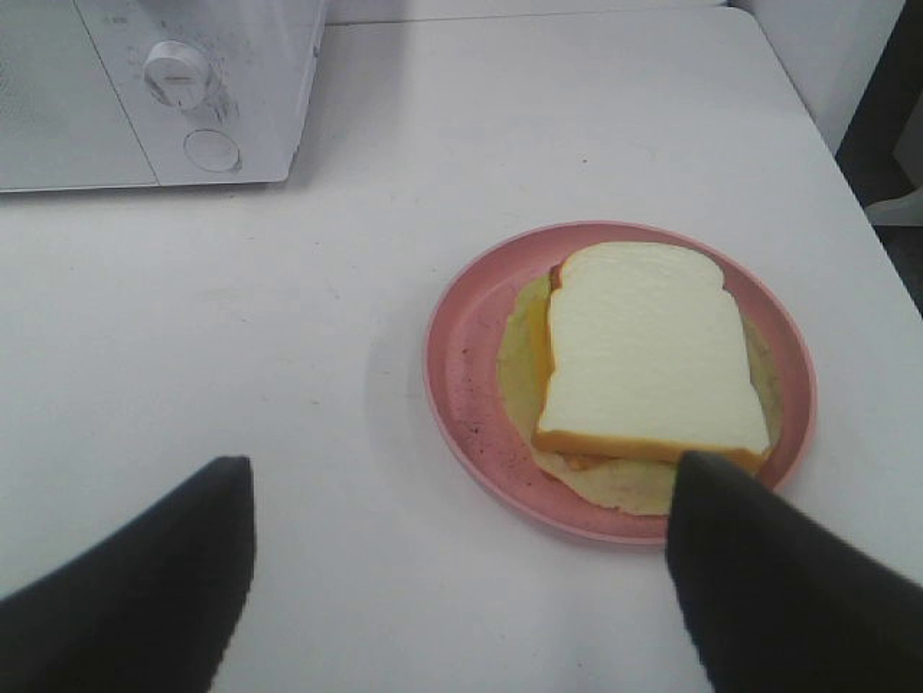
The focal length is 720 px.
Q: On the screen, which way vertically is the pink plate at <476, 303> from the round button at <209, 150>? Up or down?
A: Down
Q: To put the pink plate at <476, 303> where the round button is, should it go right or left in the photo?
A: Left
